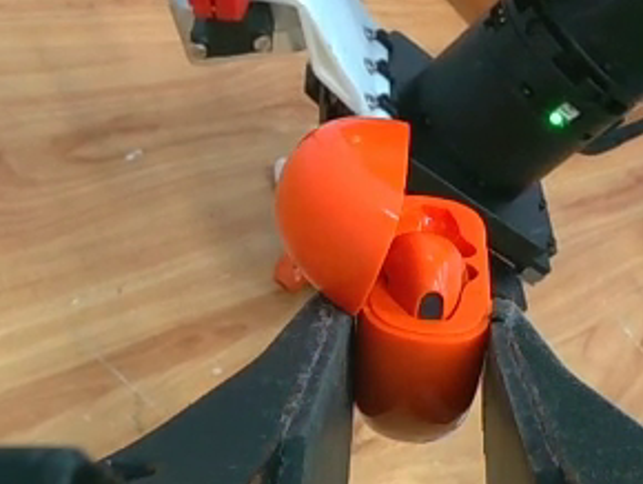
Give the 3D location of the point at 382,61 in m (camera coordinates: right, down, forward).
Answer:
(0.021, -0.062, 0.294)

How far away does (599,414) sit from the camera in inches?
3.60

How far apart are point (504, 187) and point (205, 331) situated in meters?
0.13

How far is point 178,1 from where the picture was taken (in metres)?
0.27

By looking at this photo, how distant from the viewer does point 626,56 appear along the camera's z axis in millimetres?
246

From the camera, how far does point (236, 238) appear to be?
376 millimetres

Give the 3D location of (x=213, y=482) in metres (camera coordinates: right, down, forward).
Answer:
(-0.009, 0.020, 0.073)

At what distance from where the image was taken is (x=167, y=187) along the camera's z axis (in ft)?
1.22

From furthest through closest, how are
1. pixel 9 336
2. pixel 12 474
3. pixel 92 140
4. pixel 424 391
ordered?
pixel 92 140 > pixel 9 336 > pixel 424 391 > pixel 12 474

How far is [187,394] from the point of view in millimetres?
319

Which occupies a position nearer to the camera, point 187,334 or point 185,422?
point 185,422

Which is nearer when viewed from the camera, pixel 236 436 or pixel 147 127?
pixel 236 436

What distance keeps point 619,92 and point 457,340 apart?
15.8cm

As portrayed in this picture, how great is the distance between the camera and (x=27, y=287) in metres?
0.31

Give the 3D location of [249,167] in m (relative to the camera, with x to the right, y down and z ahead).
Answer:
(-0.032, -0.035, 0.407)

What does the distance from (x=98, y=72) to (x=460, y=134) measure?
0.19 m

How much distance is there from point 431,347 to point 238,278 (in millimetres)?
241

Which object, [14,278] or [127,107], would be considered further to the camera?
[127,107]

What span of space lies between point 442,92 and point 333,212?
16.5 centimetres

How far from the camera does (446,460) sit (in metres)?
0.36

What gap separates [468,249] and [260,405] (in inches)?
2.17

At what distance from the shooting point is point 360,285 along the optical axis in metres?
0.13

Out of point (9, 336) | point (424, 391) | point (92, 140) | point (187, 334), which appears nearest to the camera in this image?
point (424, 391)
